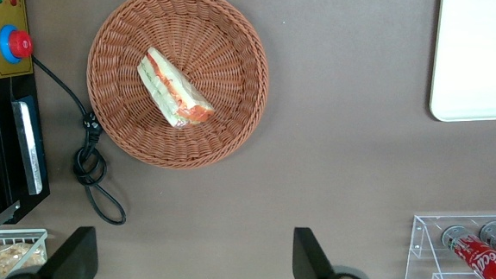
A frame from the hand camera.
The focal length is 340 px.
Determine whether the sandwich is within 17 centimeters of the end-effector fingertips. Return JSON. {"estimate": false}
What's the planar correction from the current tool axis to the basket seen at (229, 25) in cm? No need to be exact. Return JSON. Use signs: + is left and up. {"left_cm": -3, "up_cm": 15}
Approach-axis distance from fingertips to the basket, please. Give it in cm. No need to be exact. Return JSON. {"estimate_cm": 40}
